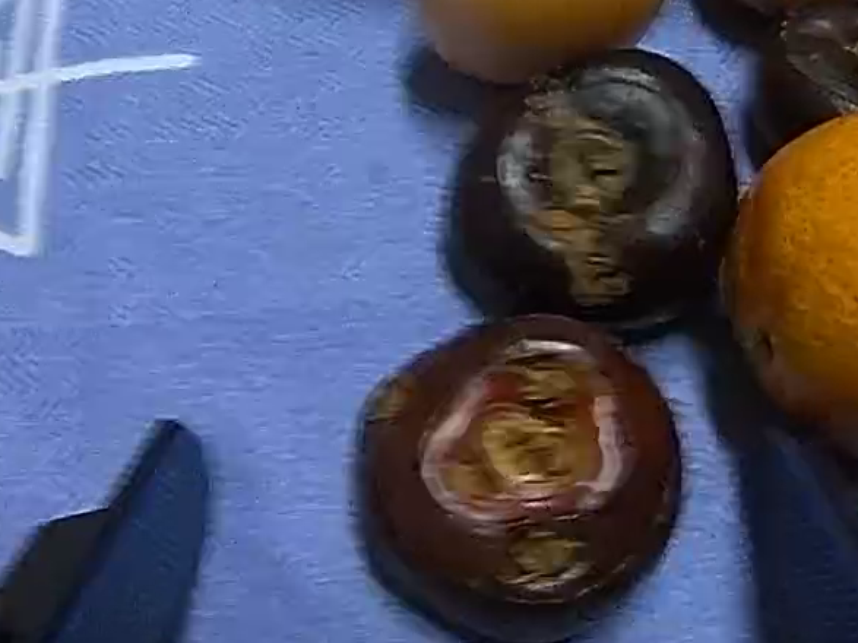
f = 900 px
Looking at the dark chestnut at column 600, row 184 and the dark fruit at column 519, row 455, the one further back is the dark chestnut.
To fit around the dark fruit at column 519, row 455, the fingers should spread 1.6 in.
